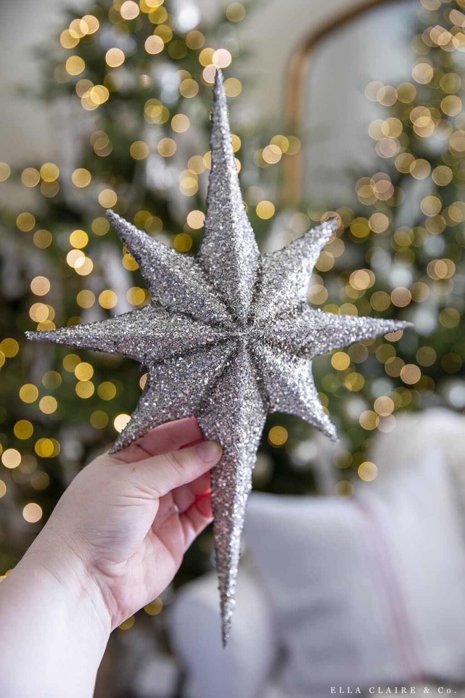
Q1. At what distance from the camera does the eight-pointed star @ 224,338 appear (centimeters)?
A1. 38.1 centimetres

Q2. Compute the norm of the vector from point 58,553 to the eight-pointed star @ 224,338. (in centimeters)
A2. 15.1 centimetres

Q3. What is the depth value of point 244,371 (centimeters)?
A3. 38.2 centimetres

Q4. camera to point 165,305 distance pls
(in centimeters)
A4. 39.1 centimetres

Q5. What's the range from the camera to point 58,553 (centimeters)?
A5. 37.4 centimetres

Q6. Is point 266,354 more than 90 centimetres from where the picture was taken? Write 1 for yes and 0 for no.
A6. 0

